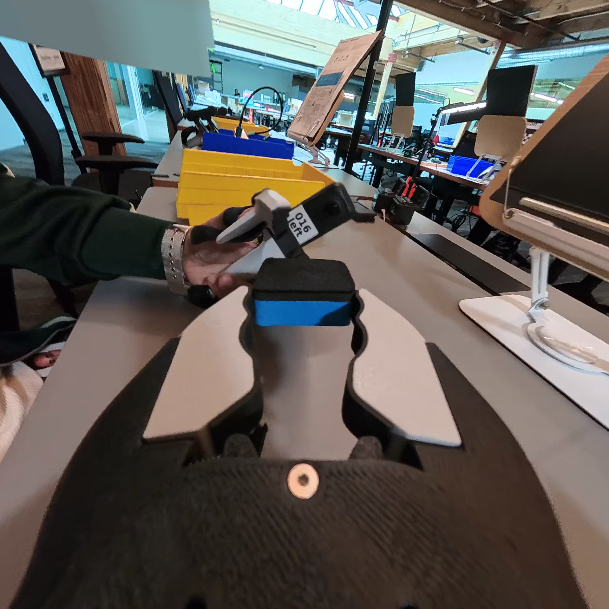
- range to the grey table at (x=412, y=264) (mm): 488
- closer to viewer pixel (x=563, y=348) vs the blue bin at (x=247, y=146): pixel (x=563, y=348)
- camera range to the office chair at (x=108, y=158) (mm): 835
